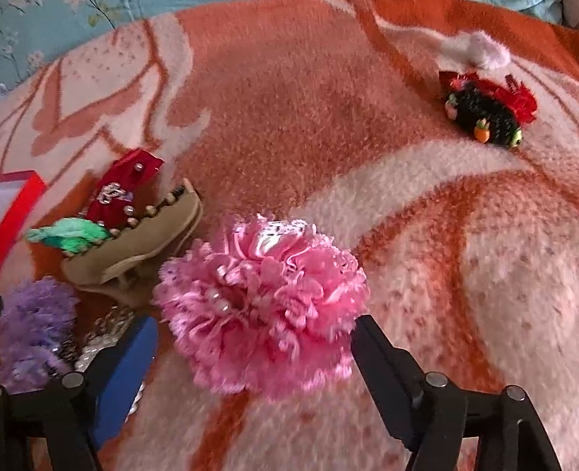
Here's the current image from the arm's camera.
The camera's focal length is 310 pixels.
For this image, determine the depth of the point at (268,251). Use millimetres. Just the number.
134
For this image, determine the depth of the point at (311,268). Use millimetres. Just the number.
128
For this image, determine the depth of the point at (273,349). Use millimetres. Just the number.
112
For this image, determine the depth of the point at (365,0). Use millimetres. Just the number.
333
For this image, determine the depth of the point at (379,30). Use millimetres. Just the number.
321
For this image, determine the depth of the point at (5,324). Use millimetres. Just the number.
148
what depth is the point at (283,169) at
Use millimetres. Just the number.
221
